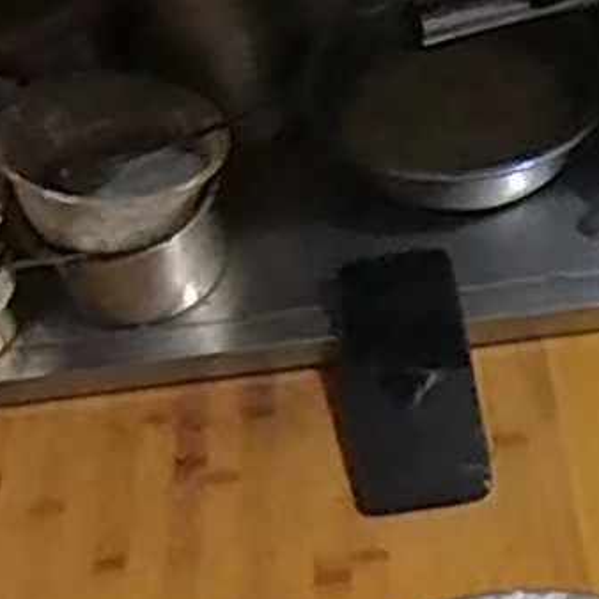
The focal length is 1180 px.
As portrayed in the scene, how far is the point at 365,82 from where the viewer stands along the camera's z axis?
791 millimetres

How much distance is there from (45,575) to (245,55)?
1.172 ft

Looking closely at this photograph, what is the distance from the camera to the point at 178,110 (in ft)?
2.51

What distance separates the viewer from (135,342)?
78.7 centimetres

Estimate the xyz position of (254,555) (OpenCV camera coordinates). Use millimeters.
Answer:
(-26, 145, 684)

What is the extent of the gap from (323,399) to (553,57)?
0.920 feet

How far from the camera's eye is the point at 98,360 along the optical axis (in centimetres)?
78.8

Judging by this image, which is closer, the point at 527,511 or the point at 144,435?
the point at 527,511

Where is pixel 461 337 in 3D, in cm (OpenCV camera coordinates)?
(9.9, 2.3, 71.9)

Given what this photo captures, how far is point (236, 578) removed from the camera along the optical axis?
2.219 ft

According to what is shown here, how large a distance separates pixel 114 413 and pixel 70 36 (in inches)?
10.48

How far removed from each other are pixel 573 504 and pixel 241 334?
23.7 cm

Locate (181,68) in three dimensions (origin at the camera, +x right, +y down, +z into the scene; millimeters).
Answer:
(-83, -163, 823)

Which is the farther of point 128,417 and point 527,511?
point 128,417

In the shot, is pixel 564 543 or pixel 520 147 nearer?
pixel 564 543

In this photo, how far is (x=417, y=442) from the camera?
2.323 feet

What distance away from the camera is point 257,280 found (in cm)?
78.3

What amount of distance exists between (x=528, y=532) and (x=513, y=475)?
36 millimetres

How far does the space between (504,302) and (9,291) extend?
31.9 centimetres

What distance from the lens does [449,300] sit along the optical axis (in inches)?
28.37

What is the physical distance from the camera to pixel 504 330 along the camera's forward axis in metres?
0.74
